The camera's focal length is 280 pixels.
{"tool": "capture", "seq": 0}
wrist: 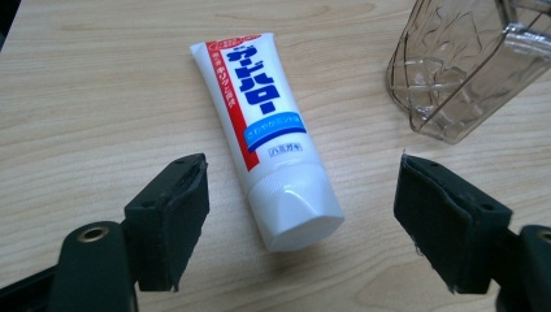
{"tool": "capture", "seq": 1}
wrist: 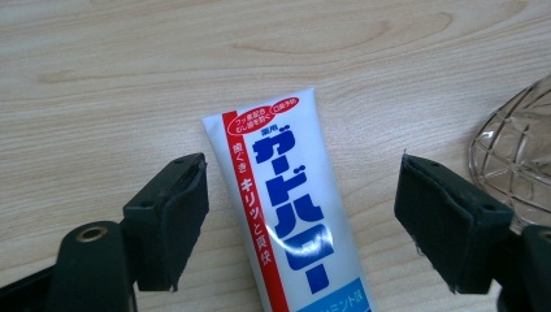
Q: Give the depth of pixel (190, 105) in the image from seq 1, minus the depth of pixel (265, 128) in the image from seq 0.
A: 2.8 centimeters
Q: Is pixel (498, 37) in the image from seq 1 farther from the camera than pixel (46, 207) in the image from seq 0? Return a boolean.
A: true
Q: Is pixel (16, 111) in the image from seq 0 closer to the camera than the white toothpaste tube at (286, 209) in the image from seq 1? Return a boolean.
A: false
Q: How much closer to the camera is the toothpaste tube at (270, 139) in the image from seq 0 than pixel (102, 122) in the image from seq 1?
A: 3.0 centimeters
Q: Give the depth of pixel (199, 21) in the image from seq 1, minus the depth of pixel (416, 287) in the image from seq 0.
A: 4.5 centimeters
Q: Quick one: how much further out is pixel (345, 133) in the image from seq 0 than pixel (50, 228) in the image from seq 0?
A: 3.8 centimeters
